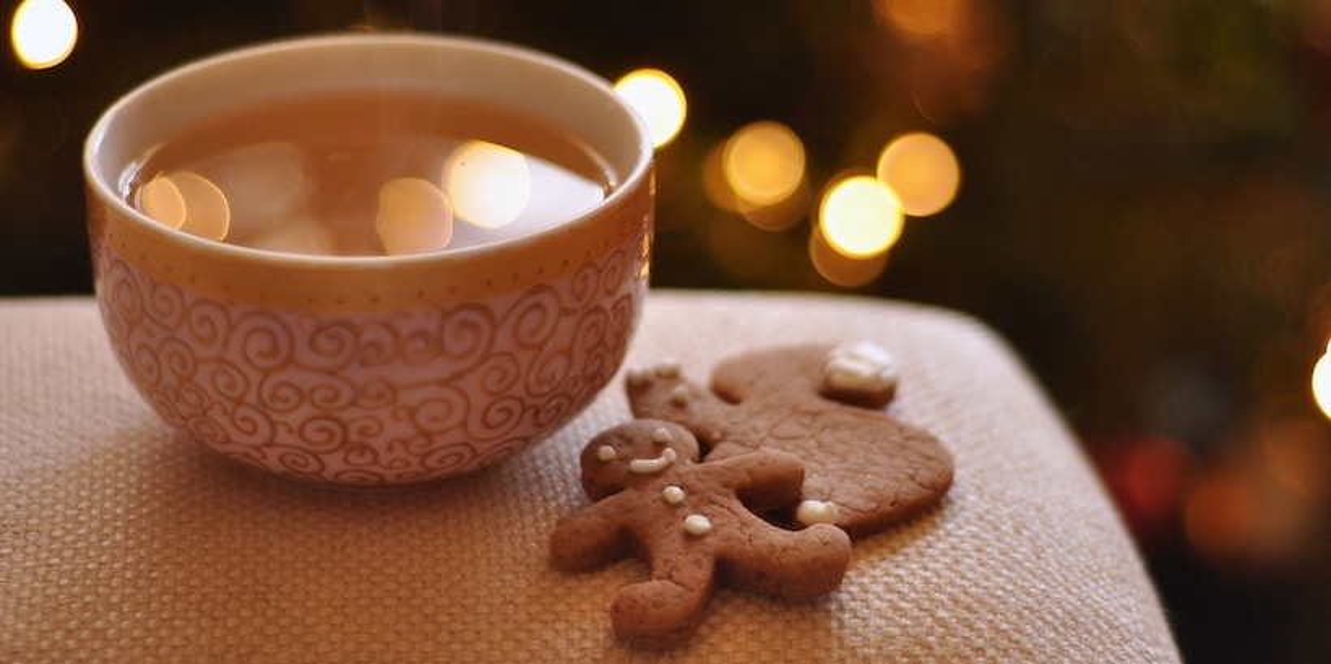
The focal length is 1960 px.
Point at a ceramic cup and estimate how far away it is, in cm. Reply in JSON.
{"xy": [372, 317], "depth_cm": 37.7}
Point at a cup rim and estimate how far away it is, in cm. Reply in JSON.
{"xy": [361, 262], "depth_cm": 37.2}
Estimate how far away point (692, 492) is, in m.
0.412
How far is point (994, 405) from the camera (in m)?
0.486
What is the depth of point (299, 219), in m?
0.419
